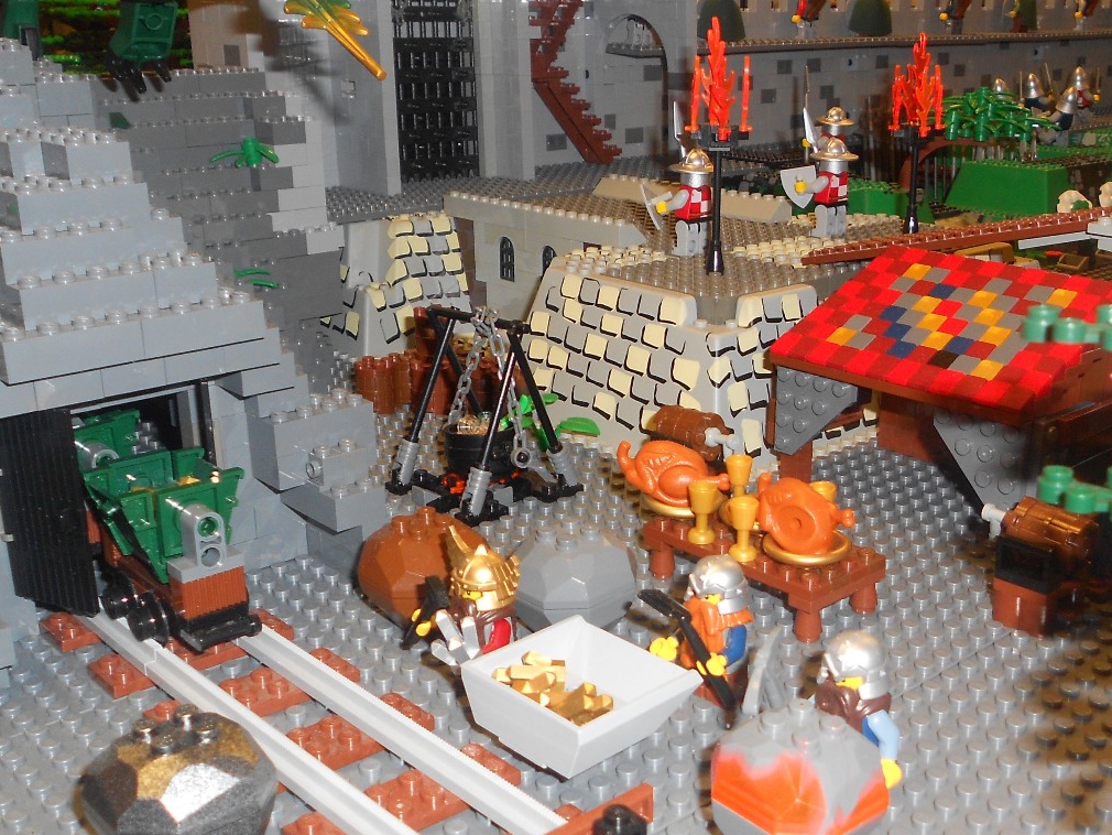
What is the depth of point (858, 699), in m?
0.275
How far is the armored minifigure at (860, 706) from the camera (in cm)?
28.4
